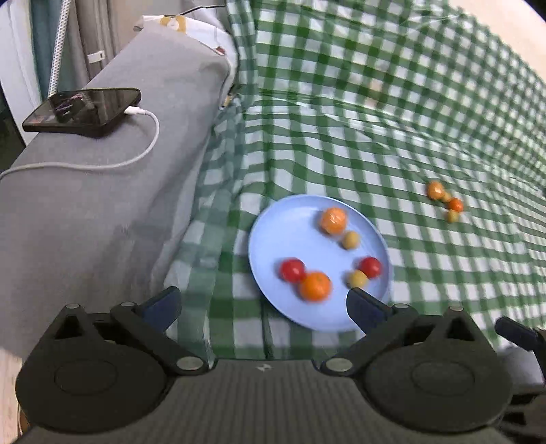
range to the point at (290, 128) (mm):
492
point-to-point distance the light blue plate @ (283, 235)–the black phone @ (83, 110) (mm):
295
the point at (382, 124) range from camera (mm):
563
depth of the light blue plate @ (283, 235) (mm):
344
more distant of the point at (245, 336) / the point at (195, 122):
point at (195, 122)
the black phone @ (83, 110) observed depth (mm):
195
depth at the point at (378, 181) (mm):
454
